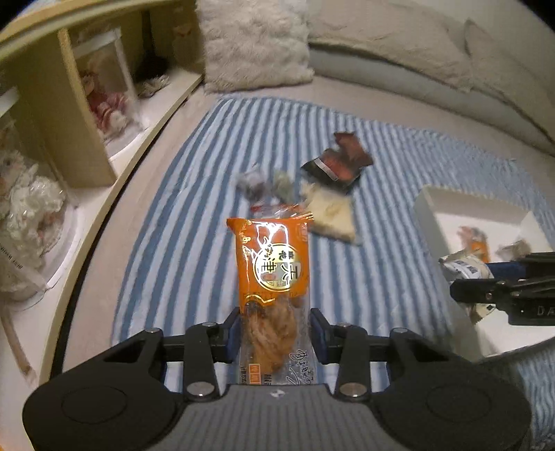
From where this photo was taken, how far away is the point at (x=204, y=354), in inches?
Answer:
3.1 inches.
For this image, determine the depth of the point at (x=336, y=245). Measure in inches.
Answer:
12.5 inches.
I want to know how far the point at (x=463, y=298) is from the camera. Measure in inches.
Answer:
6.3 inches.
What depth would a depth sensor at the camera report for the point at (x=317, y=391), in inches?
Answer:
2.4 inches.
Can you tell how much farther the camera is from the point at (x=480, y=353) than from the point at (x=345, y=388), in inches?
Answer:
5.5 inches.
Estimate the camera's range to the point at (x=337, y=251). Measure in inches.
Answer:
12.3 inches.
